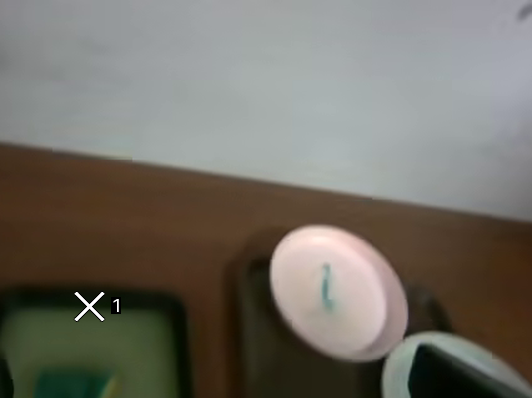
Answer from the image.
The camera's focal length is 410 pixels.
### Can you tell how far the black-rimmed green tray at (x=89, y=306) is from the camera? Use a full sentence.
The distance between the camera and the black-rimmed green tray at (x=89, y=306) comes out to 436mm.

